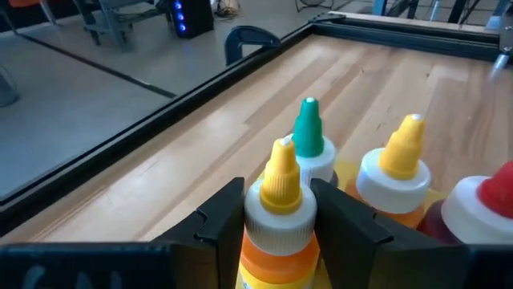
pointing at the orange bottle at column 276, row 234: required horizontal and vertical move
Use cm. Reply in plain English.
To point right at the orange bottle at column 276, row 234, I need to shift 0.4cm left and 0.1cm down.
